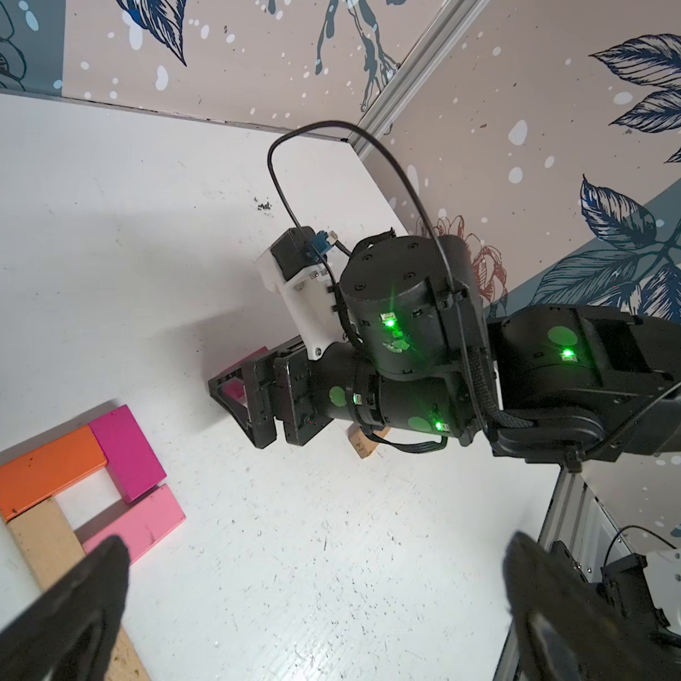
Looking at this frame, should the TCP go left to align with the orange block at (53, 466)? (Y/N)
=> Y.
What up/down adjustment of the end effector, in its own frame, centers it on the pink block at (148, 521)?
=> Down 13.8 centimetres.
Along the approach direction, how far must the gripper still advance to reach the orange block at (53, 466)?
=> 12.0 centimetres.
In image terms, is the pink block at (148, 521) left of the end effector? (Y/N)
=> Y.
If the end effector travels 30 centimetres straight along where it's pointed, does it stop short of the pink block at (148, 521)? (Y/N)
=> N.
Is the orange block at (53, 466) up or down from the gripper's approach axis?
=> Down.
